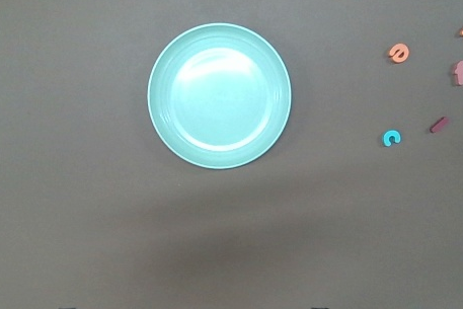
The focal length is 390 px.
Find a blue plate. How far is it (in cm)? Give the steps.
Position in the image: (220, 87)
Edges: (219, 23), (219, 168)
Size in the image = 168 − 23 = 145 px
Actual size ≈ 19.8 cm
Distance from the camera = focal length × actual size / size in the image = 390 × 19.8 / 145 = 53.3 cm
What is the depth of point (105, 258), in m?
0.606
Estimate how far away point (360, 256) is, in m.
0.602
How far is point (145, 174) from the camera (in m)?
0.584
